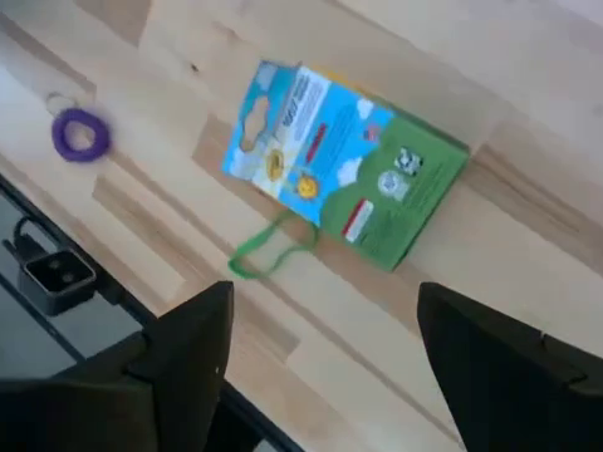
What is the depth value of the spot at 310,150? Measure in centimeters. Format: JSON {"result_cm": 21.6}
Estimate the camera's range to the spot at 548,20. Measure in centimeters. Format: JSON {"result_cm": 18.6}
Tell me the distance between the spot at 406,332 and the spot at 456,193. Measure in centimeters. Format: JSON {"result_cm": 9.0}
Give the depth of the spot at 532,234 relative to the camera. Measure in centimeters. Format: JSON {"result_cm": 21.0}
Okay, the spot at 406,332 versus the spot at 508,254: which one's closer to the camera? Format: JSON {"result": "spot at 508,254"}
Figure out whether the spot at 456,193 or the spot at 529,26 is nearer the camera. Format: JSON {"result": "spot at 529,26"}
